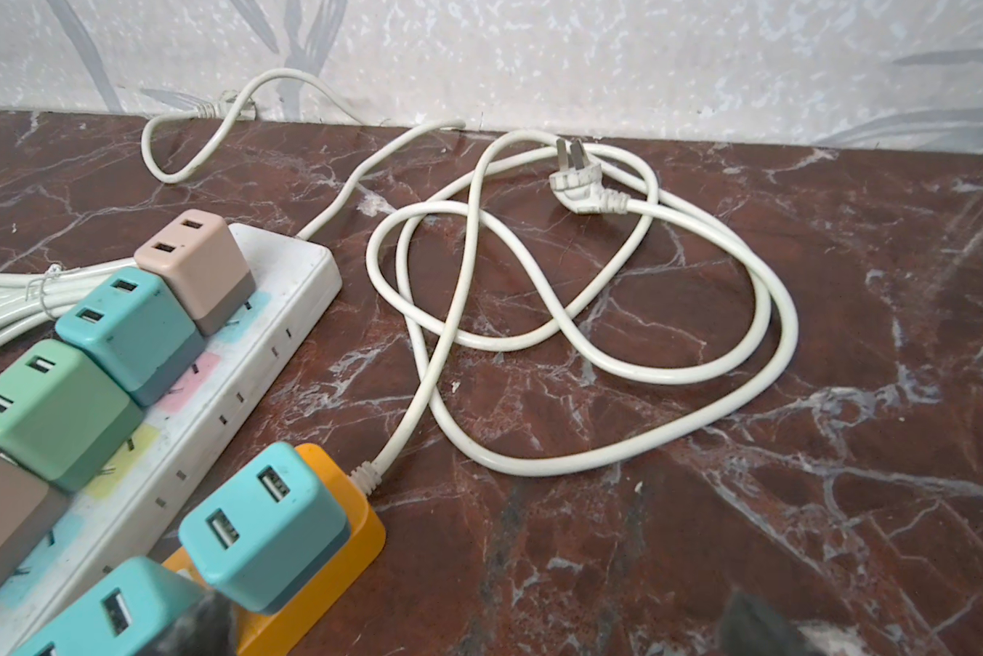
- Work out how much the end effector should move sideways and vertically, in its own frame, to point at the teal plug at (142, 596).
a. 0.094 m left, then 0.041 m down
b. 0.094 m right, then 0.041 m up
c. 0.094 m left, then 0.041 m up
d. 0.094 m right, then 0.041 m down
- a
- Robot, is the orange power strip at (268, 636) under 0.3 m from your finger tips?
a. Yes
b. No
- a
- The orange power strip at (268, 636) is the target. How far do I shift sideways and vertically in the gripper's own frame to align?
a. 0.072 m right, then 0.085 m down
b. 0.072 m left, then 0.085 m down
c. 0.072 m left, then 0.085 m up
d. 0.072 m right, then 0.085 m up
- b
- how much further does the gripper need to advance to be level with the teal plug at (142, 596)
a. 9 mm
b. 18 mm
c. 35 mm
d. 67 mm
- c
